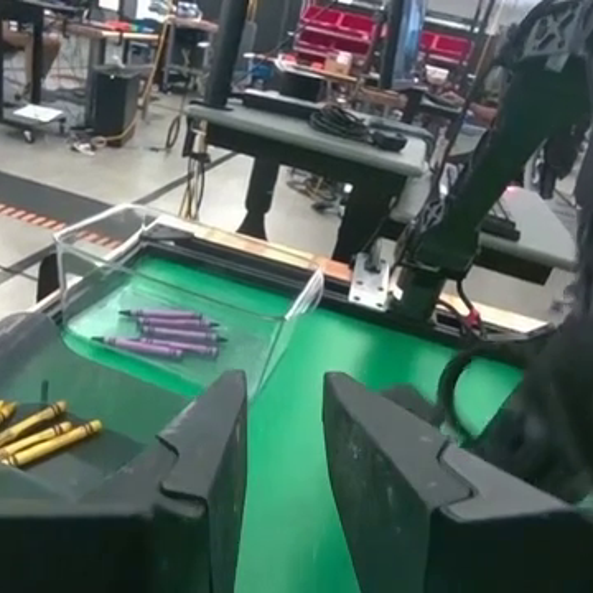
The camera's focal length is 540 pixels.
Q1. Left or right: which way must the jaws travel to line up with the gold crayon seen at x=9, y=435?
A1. left

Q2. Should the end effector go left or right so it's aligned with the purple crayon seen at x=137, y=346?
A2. left

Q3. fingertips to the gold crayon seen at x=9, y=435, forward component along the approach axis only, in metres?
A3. about 0.236 metres

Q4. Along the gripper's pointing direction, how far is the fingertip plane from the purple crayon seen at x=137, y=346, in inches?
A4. about 15.2 inches

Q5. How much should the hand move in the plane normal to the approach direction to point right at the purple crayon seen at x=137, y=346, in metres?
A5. 0.112 metres left, then 0.167 metres down

